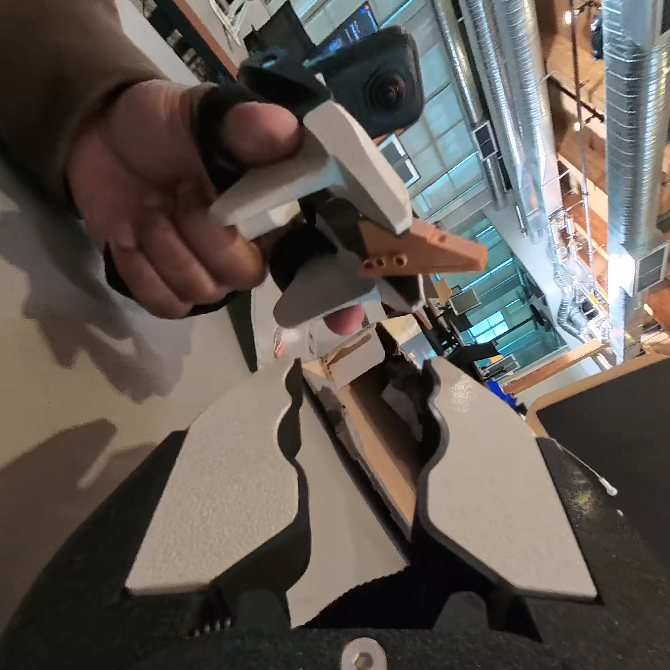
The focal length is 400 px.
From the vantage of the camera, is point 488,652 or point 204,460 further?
point 204,460

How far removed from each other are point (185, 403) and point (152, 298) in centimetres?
6.3

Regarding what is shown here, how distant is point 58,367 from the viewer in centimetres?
17.8

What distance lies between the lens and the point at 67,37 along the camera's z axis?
20.9 cm

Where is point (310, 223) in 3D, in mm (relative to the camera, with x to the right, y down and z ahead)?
(-11, -53, 210)

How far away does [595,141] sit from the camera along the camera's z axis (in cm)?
493.3

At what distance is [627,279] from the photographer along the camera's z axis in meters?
4.120

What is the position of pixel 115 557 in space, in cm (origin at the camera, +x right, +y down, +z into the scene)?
(-3.5, 3.7, 6.3)

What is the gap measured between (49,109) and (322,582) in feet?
0.927

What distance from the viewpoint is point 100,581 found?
60 mm

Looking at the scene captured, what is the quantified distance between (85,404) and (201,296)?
68 mm

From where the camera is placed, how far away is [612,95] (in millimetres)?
2913

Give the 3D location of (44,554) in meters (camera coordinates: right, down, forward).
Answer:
(-0.095, 0.074, 0.130)

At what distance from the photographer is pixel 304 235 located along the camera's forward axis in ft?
0.679

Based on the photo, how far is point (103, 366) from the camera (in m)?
0.197

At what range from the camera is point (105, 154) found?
8.39 inches

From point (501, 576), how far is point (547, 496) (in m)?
0.022

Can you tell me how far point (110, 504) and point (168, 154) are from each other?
166 millimetres

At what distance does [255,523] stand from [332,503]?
23.9cm
